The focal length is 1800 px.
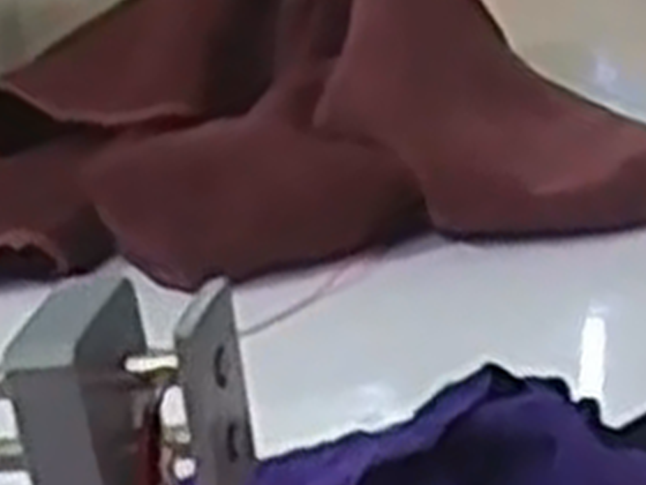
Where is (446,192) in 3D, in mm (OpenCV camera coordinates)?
(46, -18, 670)

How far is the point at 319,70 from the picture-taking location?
770 mm

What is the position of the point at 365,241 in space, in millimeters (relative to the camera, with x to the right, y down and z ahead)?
(16, 0, 686)

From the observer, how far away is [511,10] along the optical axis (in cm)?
105.7

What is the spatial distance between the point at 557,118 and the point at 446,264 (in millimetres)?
85

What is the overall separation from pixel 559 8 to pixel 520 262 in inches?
17.36

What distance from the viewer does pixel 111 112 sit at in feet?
2.633

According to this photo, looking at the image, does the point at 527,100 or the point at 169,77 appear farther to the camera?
the point at 169,77

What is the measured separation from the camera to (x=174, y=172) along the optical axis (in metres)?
0.679

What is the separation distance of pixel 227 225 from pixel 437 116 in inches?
3.52

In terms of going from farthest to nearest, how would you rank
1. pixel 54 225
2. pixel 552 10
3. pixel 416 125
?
pixel 552 10
pixel 54 225
pixel 416 125

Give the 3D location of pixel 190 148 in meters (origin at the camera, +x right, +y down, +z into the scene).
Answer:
(-0.049, -0.035, 0.682)

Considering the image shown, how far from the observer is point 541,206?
66.6cm

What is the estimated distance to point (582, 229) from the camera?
26.24 inches

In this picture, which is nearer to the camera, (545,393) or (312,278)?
(545,393)

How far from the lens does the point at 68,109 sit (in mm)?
810

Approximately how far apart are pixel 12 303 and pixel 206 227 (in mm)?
77

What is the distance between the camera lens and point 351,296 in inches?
25.70

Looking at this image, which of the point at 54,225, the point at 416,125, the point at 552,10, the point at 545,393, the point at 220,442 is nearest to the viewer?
the point at 220,442

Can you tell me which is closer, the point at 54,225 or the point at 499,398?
the point at 499,398

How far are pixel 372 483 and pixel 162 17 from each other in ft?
1.331

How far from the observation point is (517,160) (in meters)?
0.666

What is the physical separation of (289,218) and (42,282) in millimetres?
97
